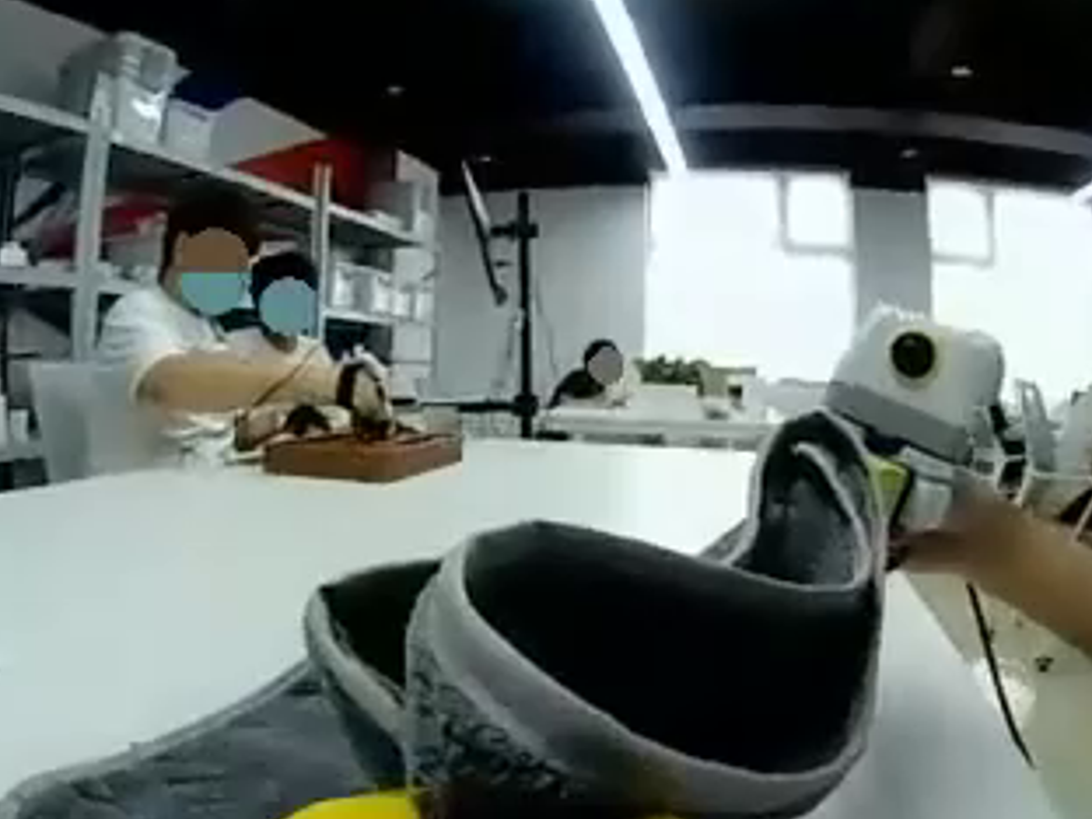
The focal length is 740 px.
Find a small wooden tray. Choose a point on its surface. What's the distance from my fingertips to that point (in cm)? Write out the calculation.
Where the fingertips would meet: at (460, 747), depth ≈ 12.4 cm
Small wooden tray: at (316, 460), depth ≈ 122.4 cm
Ahead = object depth − fingertip depth = 122.4 − 12.4 = 110.0 cm
Right of the fingertips ≈ -26.3 cm
Down from the fingertips ≈ -5.3 cm
Total distance = √(ahead² + right² + down²) = √(110.0² + (-26.3)² + (-5.3)²) = 113.2 cm
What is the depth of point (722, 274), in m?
5.64
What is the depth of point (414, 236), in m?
4.73
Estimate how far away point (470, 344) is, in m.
5.92
